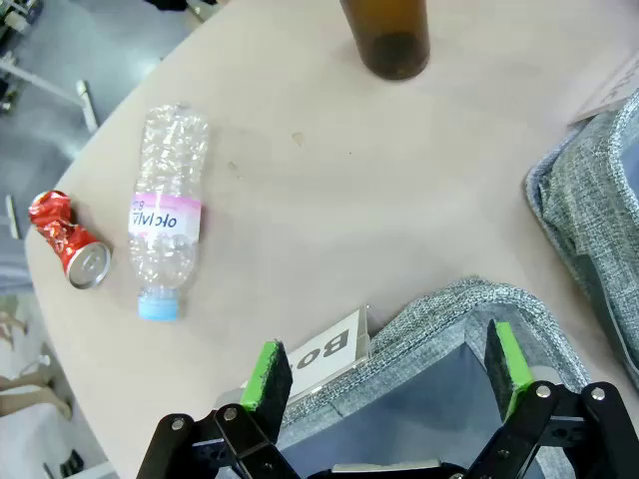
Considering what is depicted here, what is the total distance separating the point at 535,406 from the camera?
0.076 m

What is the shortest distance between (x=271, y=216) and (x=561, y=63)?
0.876 ft

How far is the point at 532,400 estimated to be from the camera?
0.079 metres

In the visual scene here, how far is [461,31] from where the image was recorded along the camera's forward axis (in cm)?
24.3

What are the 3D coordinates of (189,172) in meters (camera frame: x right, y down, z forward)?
(-0.104, -0.058, 0.273)

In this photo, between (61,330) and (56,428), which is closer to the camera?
(61,330)

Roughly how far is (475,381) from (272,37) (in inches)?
12.74

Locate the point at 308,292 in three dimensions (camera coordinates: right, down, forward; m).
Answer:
(-0.008, 0.035, 0.259)

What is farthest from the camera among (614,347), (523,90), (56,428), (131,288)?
(56,428)

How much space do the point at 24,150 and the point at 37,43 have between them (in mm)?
1032

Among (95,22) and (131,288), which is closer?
(131,288)

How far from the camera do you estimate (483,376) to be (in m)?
0.213

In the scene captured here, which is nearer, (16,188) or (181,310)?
(181,310)

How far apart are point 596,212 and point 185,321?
11.74 inches

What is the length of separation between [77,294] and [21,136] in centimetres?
245.8

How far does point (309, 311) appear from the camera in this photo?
0.257 m

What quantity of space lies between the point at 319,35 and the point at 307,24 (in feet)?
0.066

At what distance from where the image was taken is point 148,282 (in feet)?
0.845

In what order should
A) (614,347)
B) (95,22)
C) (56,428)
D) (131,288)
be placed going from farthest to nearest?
1. (95,22)
2. (56,428)
3. (131,288)
4. (614,347)

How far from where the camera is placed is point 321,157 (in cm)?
26.5

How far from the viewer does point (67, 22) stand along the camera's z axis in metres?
1.800

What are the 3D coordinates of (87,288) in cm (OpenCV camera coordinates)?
(-24.2, 4.6, 32.3)

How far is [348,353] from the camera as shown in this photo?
18.5cm
